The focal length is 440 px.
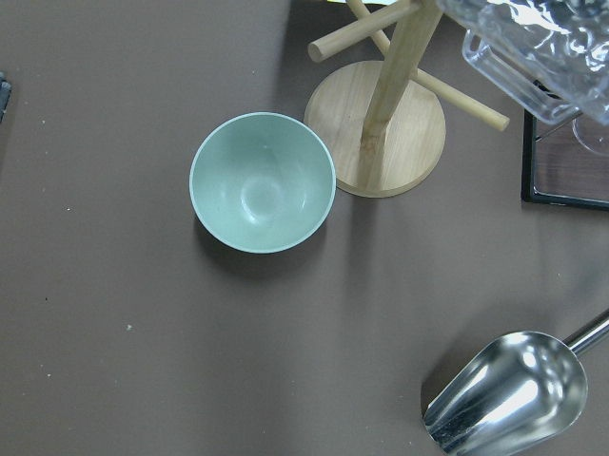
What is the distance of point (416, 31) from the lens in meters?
0.278

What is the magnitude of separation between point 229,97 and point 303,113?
0.268 ft

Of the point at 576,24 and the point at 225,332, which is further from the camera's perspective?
the point at 225,332

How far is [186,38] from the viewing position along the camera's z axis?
19.26 inches

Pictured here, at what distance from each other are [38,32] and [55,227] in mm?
224

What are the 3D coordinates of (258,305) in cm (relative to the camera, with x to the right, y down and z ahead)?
(-4.7, 7.9, 44.0)

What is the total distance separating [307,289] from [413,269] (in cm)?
11.0

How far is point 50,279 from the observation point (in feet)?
1.451

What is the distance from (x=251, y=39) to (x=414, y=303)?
0.336m

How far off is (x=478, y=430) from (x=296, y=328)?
193 millimetres

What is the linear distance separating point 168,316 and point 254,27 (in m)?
0.328

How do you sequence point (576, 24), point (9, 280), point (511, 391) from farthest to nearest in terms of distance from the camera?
point (9, 280) → point (511, 391) → point (576, 24)

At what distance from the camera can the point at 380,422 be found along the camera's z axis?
0.423 m

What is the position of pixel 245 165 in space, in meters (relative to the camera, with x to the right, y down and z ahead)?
(-0.062, -0.062, 0.447)

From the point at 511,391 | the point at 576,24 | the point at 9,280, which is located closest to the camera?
the point at 576,24

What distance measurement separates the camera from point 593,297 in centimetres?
44.5

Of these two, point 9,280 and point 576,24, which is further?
point 9,280

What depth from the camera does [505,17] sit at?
0.619 feet

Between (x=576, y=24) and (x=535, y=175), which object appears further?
(x=535, y=175)

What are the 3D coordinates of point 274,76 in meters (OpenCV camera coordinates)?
(-0.034, -0.165, 0.483)

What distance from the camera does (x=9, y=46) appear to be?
0.485 meters

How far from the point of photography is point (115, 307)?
0.438m

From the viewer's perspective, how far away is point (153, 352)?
43.1 cm
